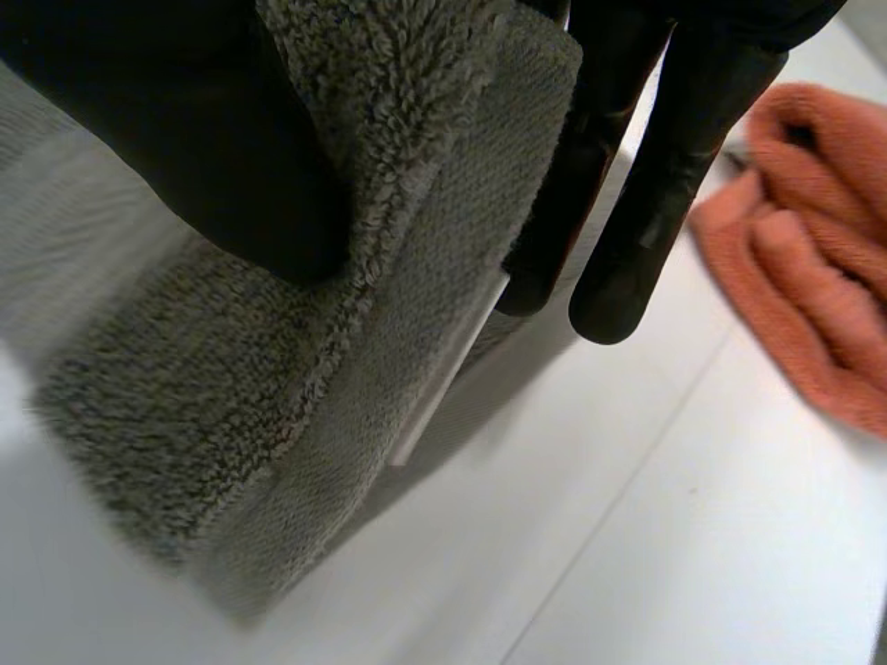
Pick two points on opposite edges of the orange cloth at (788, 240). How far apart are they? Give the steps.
True size ≈ 14.1 cm
Opposite edges: (788, 85), (788, 376)
Size in pixels = 376 - 85 = 291 px
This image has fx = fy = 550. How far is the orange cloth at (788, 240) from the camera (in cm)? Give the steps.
Distance = focal length × true size / size in pixels = 550 × 14.1 / 291 = 26.6 cm
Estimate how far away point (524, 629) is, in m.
0.164
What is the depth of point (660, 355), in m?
0.232
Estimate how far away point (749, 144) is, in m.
0.280
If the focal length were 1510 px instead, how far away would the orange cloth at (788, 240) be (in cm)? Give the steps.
Distance = focal length × true size / size in pixels = 1510 × 14.1 / 291 = 73.2 cm
